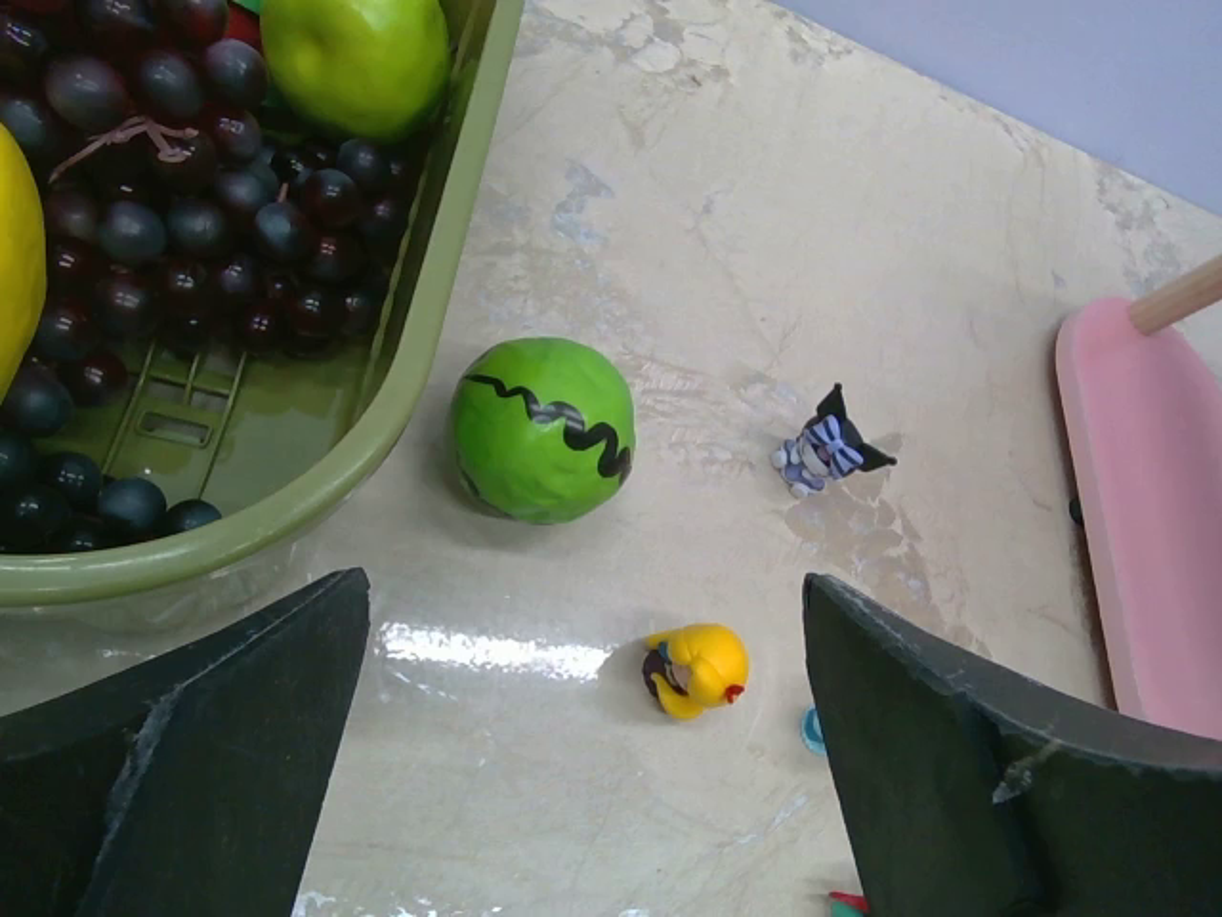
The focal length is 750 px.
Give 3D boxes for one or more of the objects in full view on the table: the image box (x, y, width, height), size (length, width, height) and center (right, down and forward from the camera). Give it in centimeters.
- green ball: [451, 338, 185, 185], [7.1, 6.8, 8.1], [-3.6, -0.4, 32.3] cm
- small cartoon figurine: [642, 625, 106, 95], [3.7, 2.7, 5.5], [3.4, 9.6, 32.9] cm
- small cartoon figurine: [771, 384, 124, 115], [4.8, 2.6, 5.3], [11.2, -0.3, 40.4] cm

